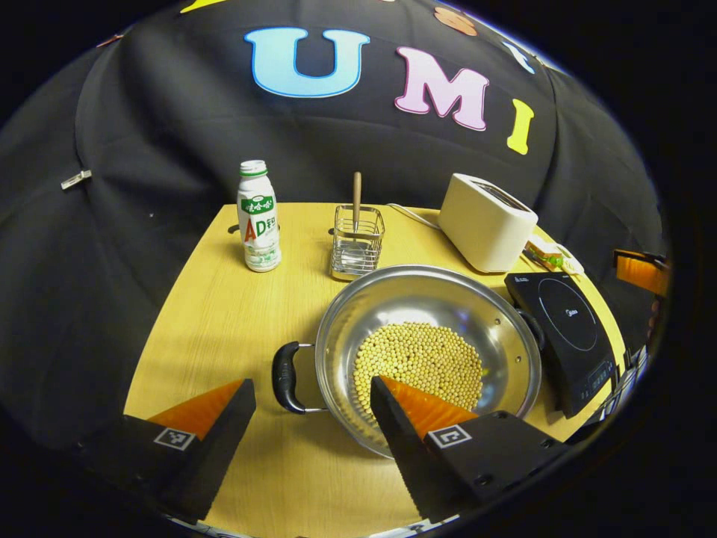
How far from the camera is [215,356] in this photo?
0.747ft

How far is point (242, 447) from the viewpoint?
150mm

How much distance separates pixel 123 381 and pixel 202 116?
90.3cm

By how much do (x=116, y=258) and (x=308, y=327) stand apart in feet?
1.999

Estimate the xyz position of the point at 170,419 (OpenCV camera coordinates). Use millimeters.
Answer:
(-79, 79, 61)

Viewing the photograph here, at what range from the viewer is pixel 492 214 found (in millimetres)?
401

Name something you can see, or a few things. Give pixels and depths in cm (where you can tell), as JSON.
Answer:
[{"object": "bottle", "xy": [258, 217], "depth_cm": 31.0}, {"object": "toaster", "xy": [486, 222], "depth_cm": 42.2}, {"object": "wire holder", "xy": [357, 243]}, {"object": "pot", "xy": [426, 351], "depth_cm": 29.1}, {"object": "induction cooktop", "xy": [568, 336]}]

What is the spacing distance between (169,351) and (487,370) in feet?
1.358

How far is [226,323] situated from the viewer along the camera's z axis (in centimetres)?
27.2

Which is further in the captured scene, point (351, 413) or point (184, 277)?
point (184, 277)

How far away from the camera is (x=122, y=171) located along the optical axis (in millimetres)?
362

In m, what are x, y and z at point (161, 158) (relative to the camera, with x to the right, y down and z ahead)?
(-0.500, -0.353, 0.409)

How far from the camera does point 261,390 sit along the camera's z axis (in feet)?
0.694

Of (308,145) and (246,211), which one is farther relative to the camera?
(308,145)

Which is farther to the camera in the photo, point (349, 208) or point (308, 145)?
point (308, 145)

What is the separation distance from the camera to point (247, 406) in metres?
0.108

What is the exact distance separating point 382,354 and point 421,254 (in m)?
0.279

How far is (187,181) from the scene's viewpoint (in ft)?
1.616
